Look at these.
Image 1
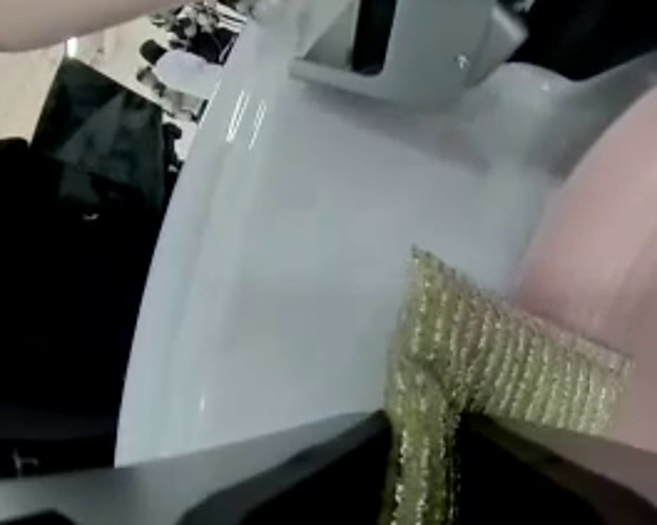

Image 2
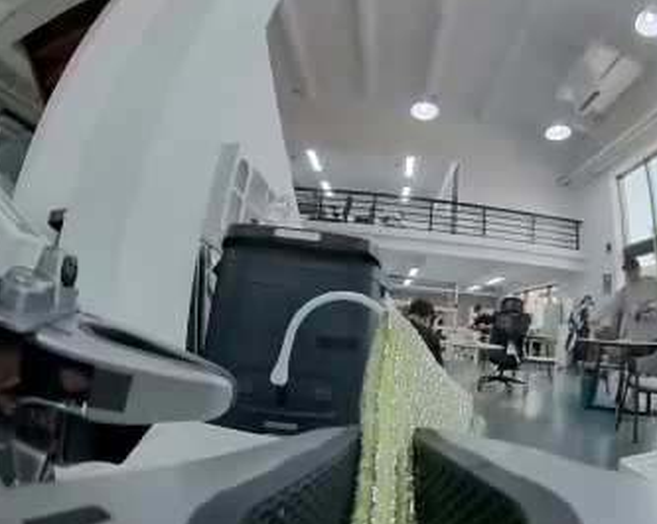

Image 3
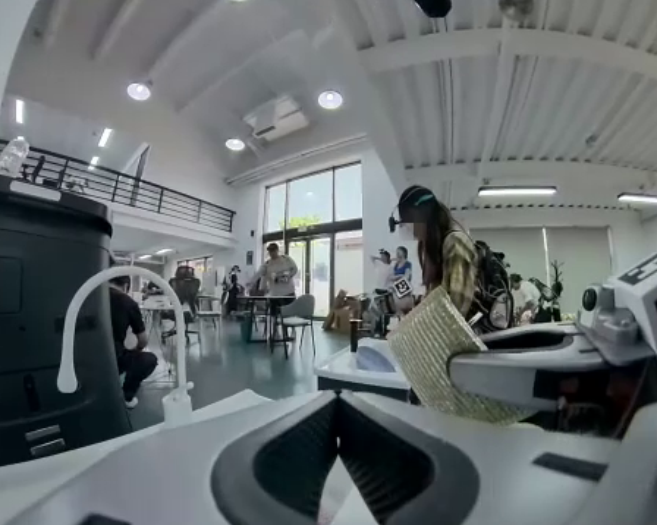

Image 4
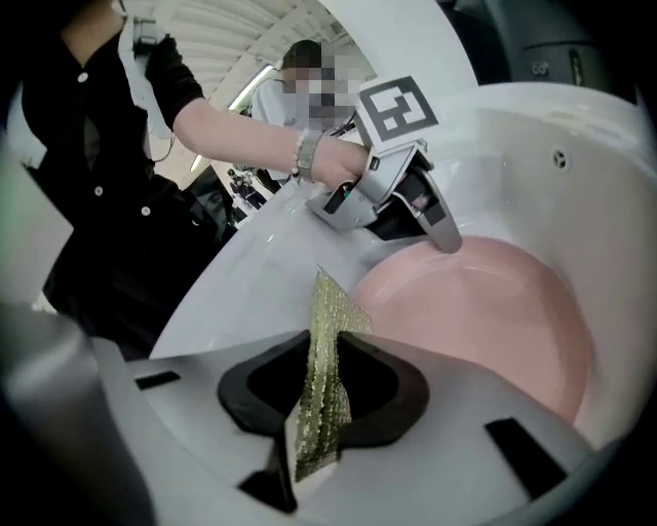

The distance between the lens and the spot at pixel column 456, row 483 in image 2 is 64 mm.
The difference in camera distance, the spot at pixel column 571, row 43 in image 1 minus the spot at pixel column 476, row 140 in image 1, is -40 mm.
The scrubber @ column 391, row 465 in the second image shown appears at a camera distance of 84 mm.
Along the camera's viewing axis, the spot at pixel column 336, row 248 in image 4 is 202 mm out.
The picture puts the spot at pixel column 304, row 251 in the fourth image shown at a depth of 168 mm.
